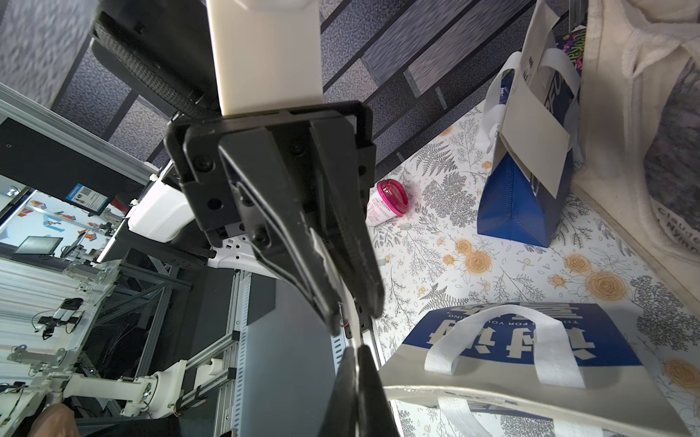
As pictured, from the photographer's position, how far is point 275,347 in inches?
27.54

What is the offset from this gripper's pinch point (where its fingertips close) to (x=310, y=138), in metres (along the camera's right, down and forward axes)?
(-0.021, -0.086, 0.019)

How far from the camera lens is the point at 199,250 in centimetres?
38.8

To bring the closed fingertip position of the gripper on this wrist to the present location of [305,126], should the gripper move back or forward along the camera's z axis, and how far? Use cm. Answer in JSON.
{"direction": "forward", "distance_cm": 1.9}

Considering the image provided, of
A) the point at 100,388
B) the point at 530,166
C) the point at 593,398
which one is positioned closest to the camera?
the point at 593,398

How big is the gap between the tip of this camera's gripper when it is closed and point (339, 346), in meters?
0.531

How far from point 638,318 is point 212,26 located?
1.723 feet

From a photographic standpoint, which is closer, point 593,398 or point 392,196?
point 593,398

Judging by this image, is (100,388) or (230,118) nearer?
(230,118)

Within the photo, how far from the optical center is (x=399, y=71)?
583mm

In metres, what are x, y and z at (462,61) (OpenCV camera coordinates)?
(0.267, -0.364, 0.601)

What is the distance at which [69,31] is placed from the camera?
418 millimetres

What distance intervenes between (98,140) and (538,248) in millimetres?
915

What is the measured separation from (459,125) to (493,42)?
18.4 cm

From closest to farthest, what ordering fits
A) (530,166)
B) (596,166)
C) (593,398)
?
(593,398) → (530,166) → (596,166)

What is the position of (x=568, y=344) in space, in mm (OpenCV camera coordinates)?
(172, 93, 196)

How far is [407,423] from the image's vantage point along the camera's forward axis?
1.400 feet

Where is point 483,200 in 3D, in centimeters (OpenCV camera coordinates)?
(20.1, -2.8, 37.8)

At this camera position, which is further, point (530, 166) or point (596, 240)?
point (596, 240)

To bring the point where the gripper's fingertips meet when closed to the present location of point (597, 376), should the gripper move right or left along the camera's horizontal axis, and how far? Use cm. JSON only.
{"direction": "right", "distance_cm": 17.4}

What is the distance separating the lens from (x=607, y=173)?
0.368 m

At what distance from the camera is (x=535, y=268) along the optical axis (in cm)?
41.3

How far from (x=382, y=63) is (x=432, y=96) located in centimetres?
16.7

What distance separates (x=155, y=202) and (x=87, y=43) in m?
0.385

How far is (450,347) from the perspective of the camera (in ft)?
0.796

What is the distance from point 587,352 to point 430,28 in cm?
59.7

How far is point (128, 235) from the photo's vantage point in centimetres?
32.8
